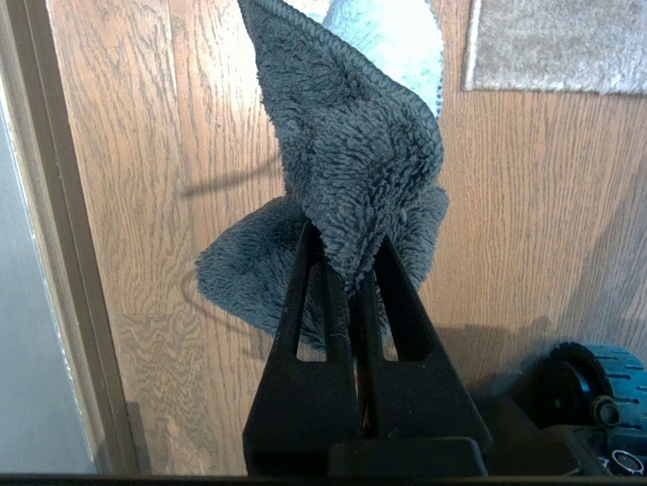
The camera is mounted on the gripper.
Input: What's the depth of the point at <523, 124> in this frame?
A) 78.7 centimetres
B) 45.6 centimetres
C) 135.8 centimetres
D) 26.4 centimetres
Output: B
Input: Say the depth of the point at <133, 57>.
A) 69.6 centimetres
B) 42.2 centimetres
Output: B
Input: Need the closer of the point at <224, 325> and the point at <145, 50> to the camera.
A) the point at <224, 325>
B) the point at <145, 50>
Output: B
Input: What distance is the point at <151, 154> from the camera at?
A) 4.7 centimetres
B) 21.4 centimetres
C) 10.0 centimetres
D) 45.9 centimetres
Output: D
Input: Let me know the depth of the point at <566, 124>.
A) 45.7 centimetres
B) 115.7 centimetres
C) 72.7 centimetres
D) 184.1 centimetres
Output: A
